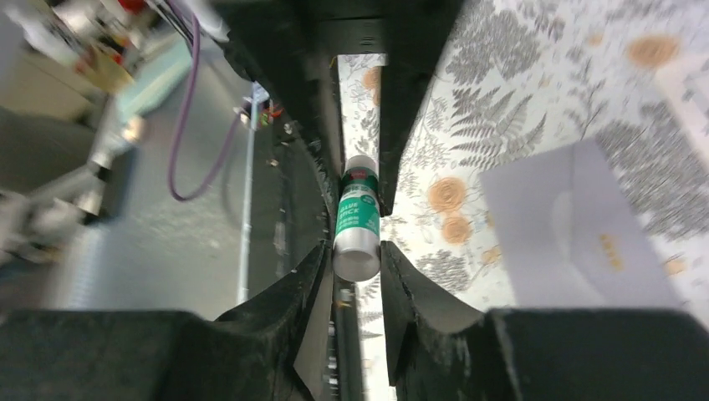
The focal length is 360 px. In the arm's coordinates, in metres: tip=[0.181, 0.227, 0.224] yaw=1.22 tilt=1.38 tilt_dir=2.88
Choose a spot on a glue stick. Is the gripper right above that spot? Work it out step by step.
Glue stick: pixel (355, 261)
Spot straight below the gripper: (356, 248)
Offset right in the picture ≈ 0.003 m
Offset up in the picture ≈ -0.008 m
Picture right, in the arm's axes = (cos(yaw), sin(yaw)) = (cos(1.22), sin(1.22)) = (0.344, 0.939)
Picture up, in the arm's axes = (-sin(yaw), cos(yaw)) = (-0.939, 0.344)
Move = offset right × picture right + offset up × picture up = 0.003 × (0.344, 0.939) + (-0.008) × (-0.939, 0.344) = (0.009, 0.000) m
Target = tip + move = (0.181, 0.227) + (0.009, 0.000) = (0.190, 0.227) m
Length of the move = √(0.009² + 0.000²) = 0.009 m
Lined up (within 0.02 m)? 0.009 < 0.02, so yes
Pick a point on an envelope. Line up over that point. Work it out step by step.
Envelope: pixel (579, 258)
Spot straight below the gripper: (356, 248)
Offset right in the picture ≈ 0.107 m
Offset up in the picture ≈ 0.045 m (measured in the arm's xy plane; from this camera angle, the point appears below the landing spot)
Picture right, in the arm's axes = (cos(yaw), sin(yaw)) = (cos(1.22), sin(1.22)) = (0.344, 0.939)
Picture up, in the arm's axes = (-sin(yaw), cos(yaw)) = (-0.939, 0.344)
Move = offset right × picture right + offset up × picture up = 0.107 × (0.344, 0.939) + 0.045 × (-0.939, 0.344) = (-0.005, 0.116) m
Target = tip + move = (0.181, 0.227) + (-0.005, 0.116) = (0.176, 0.343) m
Length of the move = √((-0.005)² + 0.116²) = 0.116 m
Lined up already (within 0.02 m)? 0.116 ≥ 0.02, so no
